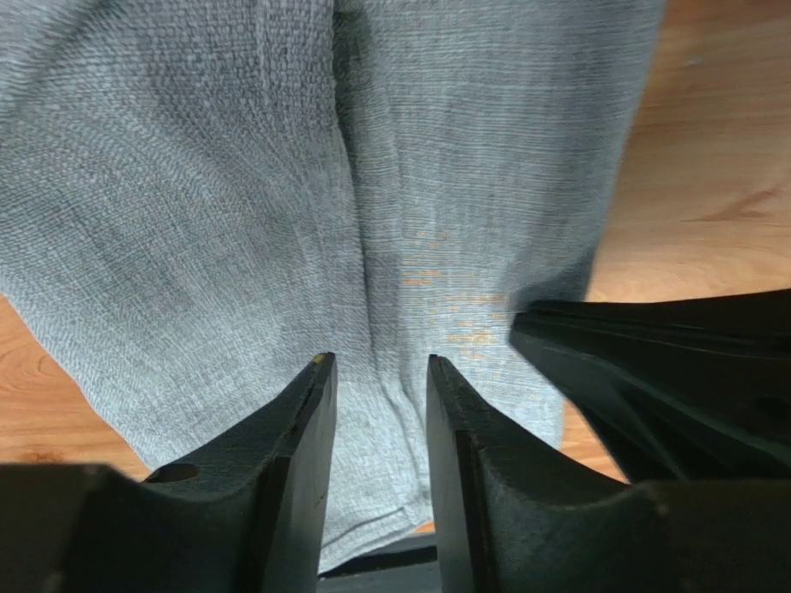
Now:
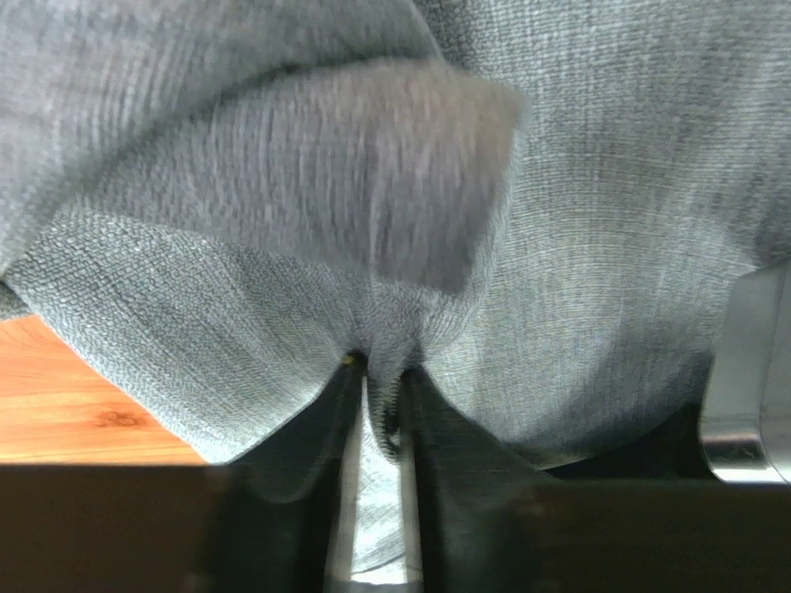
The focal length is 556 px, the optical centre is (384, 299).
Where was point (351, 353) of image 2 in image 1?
moved
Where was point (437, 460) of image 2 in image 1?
on the gripper
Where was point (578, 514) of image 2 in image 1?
on the gripper
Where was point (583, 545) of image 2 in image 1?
on the gripper
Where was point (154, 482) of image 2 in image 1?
on the gripper
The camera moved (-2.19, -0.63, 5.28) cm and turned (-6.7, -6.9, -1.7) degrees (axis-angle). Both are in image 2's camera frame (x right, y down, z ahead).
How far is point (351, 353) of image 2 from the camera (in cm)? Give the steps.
Match in image 1: it moved, so can't triangulate
Depth by eye ≈ 14.1 cm
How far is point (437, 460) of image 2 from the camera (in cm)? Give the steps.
Match in image 1: it moves with the camera, so can't triangulate
Depth by eye ≈ 8.1 cm
